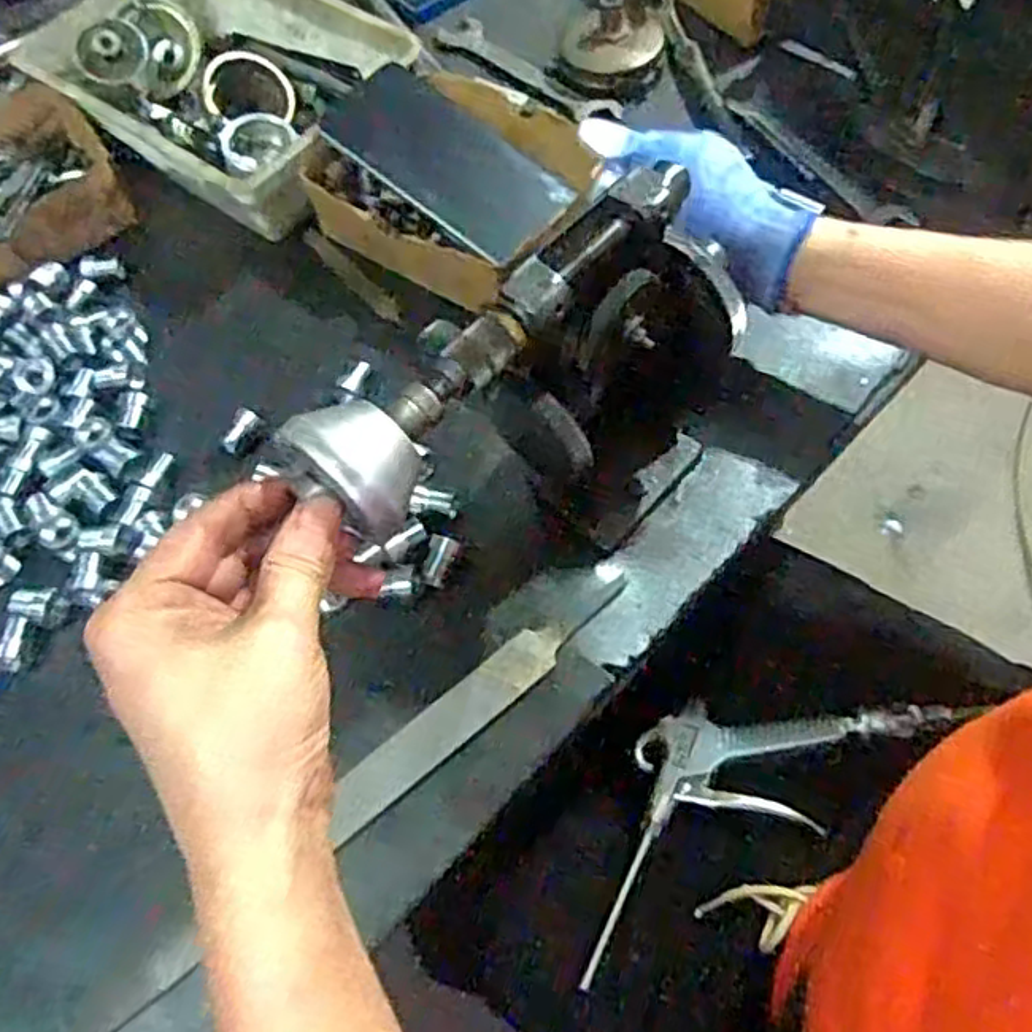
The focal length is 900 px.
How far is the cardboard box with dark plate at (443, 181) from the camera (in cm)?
57.6
